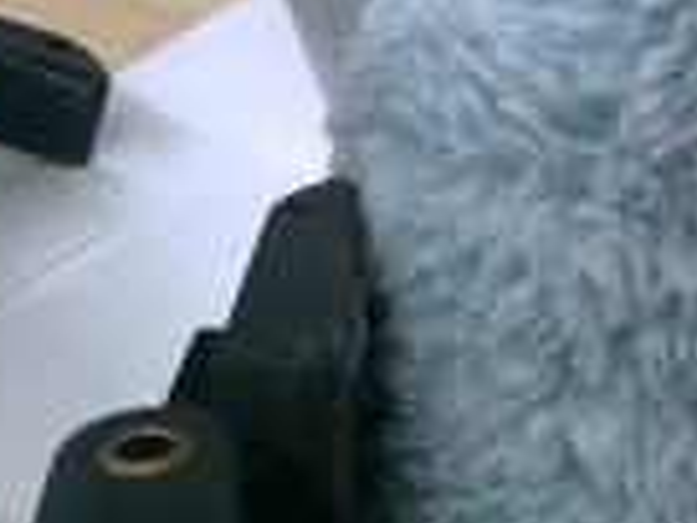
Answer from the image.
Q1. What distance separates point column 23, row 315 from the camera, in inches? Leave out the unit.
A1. 7.7

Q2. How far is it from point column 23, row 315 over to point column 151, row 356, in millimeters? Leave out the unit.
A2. 28

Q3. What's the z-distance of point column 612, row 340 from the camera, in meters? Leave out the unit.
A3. 0.072

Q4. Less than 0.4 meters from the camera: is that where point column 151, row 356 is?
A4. Yes.

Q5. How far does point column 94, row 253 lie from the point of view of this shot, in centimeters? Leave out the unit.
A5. 20.0

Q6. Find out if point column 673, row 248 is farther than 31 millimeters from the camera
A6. Yes.

